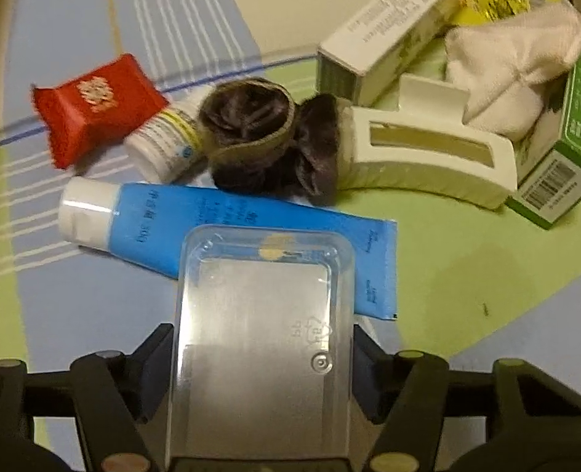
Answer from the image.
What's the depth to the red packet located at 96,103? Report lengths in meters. 0.190
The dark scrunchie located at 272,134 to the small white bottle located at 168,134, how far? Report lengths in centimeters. 4.9
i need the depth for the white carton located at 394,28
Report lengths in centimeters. 20.5
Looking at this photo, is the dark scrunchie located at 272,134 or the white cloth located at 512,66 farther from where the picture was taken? white cloth
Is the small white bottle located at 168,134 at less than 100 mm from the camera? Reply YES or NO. NO
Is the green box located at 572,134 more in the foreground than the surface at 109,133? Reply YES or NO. YES
